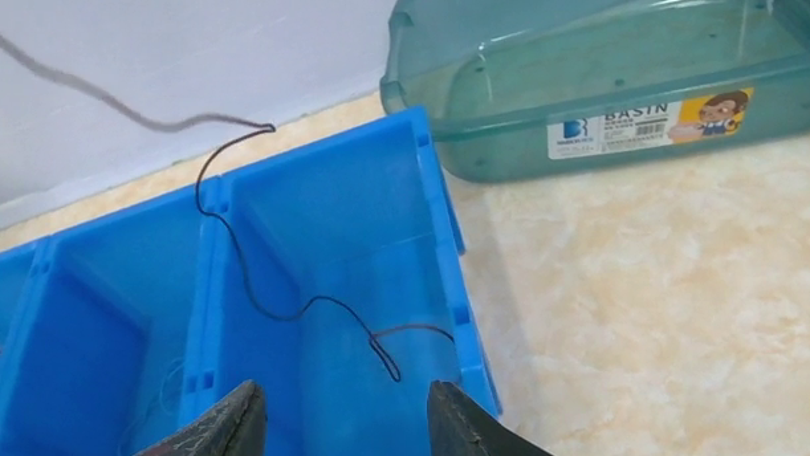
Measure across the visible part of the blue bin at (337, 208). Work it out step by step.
Physical span ~ 15.0 cm
Edges: (201, 361), (468, 301)
Span in the image = sqrt((468 - 201)**2 + (361 - 301)**2) = 274 px
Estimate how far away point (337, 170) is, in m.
0.403
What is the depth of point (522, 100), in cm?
51.4
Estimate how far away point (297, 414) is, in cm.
40.1
